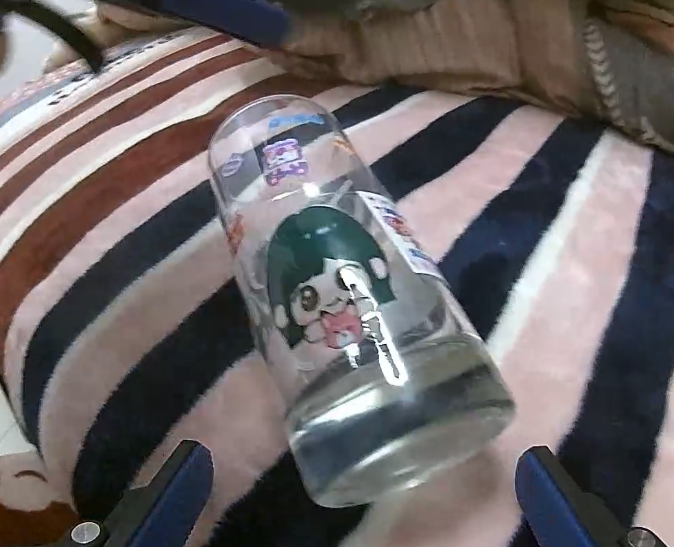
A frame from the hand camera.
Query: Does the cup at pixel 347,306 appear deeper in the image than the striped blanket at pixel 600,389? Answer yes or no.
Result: no
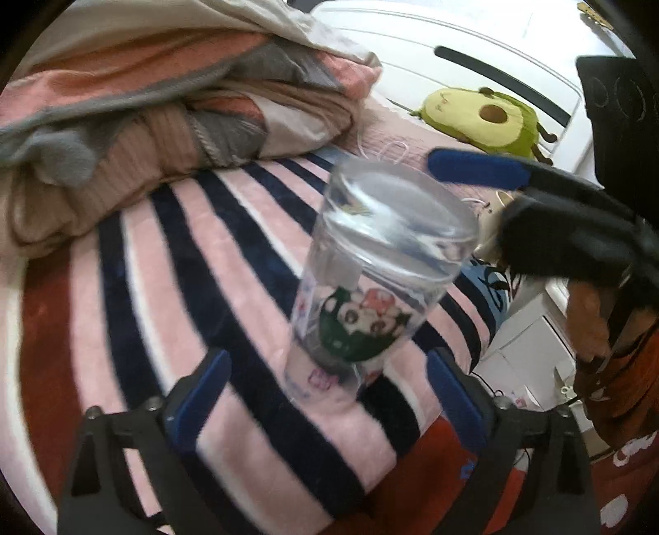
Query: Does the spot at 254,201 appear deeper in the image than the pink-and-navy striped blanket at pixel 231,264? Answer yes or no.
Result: yes
